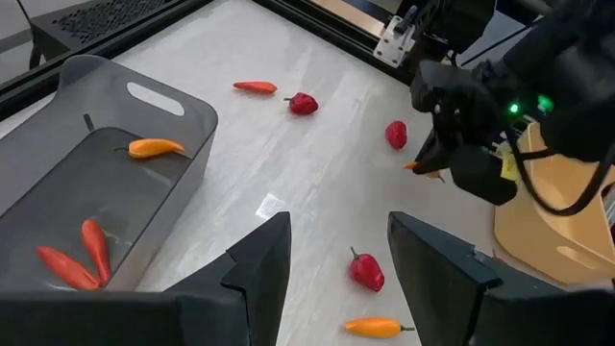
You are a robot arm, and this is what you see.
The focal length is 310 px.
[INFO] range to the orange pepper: 32 cm
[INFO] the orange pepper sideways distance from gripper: Left 17 cm
